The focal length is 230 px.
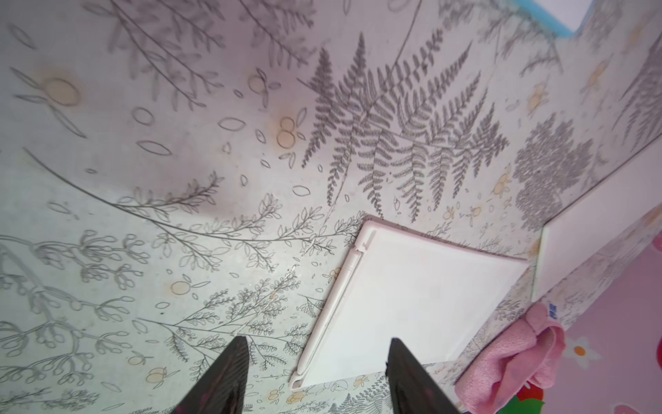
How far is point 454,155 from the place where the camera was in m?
0.155

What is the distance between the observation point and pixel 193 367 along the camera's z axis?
0.155m

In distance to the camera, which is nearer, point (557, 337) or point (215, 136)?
point (215, 136)

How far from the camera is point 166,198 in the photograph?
0.104m

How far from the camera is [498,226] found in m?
0.214

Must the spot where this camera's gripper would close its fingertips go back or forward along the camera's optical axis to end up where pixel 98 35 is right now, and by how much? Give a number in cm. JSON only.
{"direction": "back", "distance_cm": 1.9}

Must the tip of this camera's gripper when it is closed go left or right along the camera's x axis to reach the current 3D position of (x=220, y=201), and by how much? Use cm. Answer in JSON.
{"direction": "left", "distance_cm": 5.1}

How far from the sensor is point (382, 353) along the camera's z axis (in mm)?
239

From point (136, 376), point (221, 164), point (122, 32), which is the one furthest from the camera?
point (136, 376)

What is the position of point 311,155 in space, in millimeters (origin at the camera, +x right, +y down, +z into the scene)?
(-6, -28, 120)

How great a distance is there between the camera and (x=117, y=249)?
4.18 inches

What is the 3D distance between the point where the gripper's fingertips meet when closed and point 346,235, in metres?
0.070

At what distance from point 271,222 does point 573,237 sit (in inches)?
14.62

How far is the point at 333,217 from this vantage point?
142 millimetres

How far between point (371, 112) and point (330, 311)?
13.1 centimetres

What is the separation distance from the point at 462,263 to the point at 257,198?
200 millimetres

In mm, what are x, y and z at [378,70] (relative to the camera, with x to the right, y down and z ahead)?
(26, -65, 112)

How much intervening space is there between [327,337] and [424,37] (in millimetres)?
198

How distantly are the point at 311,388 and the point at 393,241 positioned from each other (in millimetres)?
161

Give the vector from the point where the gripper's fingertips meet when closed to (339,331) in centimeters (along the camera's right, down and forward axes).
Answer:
(1.3, 4.2, 9.9)

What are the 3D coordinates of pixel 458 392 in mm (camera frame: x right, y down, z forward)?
(214, 265, 367)

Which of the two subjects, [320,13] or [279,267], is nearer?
[320,13]

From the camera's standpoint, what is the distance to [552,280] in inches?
12.76

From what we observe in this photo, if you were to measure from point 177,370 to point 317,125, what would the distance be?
16.9cm

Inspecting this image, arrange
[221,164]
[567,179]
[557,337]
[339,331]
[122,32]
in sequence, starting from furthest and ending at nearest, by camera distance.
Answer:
1. [557,337]
2. [567,179]
3. [339,331]
4. [221,164]
5. [122,32]

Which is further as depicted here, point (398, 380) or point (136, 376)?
point (136, 376)

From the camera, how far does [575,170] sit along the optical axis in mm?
217
